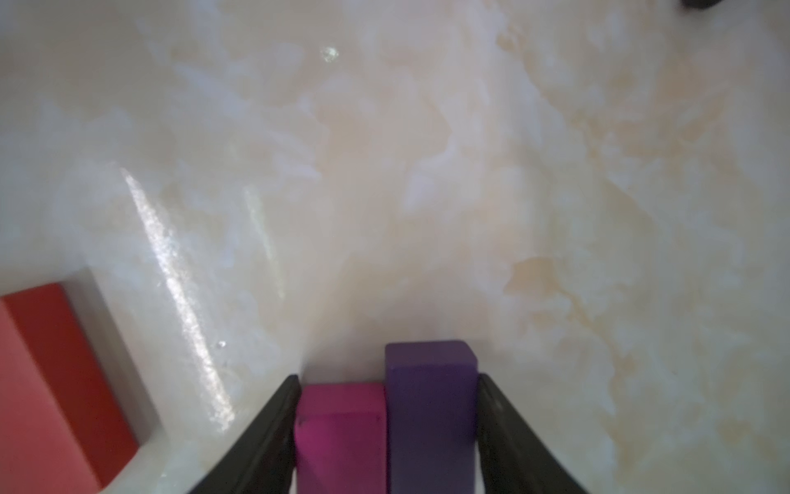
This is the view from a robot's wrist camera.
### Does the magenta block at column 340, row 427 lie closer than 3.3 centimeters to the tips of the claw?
yes

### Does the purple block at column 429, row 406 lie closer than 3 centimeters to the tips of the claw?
yes

